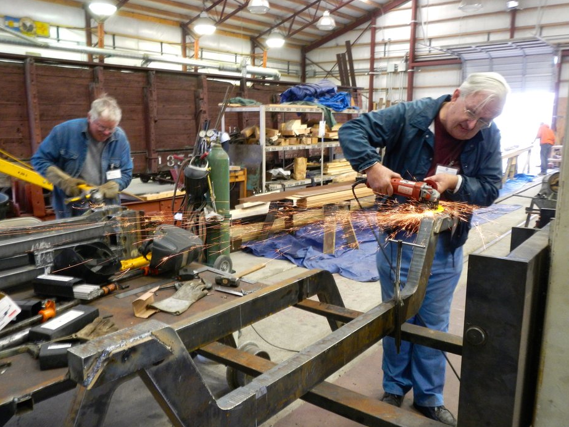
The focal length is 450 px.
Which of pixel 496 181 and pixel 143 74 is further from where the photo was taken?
pixel 143 74

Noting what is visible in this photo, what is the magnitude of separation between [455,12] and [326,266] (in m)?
14.4

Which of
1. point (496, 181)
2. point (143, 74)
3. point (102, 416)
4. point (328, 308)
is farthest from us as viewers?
point (143, 74)

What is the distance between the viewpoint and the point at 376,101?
1815 centimetres

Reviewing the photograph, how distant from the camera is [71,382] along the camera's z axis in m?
1.51

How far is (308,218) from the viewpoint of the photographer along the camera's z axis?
6.43 metres

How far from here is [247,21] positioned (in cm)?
1569

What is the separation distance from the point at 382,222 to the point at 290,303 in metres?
0.85

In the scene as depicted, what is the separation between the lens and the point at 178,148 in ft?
27.2

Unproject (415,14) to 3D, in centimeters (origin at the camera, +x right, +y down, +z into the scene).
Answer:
(477, -727, 1659)

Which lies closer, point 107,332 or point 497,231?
point 107,332

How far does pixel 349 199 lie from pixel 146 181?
338cm

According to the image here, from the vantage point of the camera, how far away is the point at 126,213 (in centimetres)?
272

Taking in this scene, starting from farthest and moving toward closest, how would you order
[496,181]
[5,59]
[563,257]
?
[5,59]
[496,181]
[563,257]

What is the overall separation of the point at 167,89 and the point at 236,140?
1.61m

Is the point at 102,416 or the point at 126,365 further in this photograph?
the point at 102,416

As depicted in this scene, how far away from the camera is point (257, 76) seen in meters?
12.4

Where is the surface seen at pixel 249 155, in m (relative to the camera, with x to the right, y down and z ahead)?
(-0.58, -0.95, 7.37)

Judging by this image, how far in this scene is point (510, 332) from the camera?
44.1 inches

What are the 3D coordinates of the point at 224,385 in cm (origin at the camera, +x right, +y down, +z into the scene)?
(-38, 109, 283)

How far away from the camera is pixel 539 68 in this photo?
14.4 meters

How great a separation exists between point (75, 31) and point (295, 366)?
42.9ft

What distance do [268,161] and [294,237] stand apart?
2.69 meters
